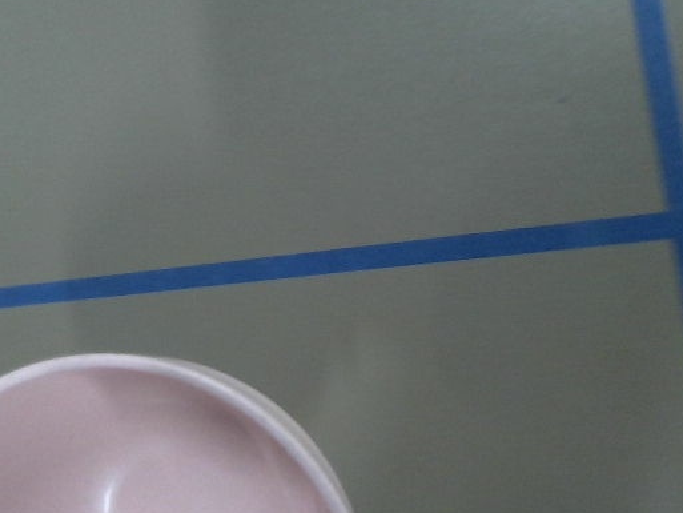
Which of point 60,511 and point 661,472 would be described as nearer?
point 60,511

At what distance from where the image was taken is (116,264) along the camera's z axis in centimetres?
27.5

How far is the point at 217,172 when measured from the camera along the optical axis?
0.265 meters

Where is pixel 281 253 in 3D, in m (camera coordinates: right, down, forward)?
(-0.025, -0.001, 0.259)

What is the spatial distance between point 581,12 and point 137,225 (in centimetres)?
20.1

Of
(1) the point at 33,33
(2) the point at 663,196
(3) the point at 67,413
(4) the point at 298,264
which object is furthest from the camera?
(1) the point at 33,33

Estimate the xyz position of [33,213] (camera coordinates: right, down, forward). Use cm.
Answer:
(-14.6, -2.0, 28.4)

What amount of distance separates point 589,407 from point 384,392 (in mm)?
77

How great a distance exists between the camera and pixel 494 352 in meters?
0.241

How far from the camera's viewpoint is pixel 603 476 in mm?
234

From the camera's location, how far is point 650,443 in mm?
230

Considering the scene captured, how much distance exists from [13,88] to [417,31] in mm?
192

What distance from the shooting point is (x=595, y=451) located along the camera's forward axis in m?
0.234

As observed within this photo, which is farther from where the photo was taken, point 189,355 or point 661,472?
point 189,355

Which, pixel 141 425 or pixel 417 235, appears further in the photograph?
pixel 417 235

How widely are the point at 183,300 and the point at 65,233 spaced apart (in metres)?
0.067

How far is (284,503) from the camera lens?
0.194 m

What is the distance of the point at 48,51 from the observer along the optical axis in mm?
282

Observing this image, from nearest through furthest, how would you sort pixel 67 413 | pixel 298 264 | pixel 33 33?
pixel 67 413
pixel 298 264
pixel 33 33

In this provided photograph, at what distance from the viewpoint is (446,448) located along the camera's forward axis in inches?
9.65

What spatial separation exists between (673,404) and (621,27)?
0.456ft

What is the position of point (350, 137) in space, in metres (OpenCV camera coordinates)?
(0.004, -0.049, 0.253)

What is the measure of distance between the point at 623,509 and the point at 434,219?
0.128 meters
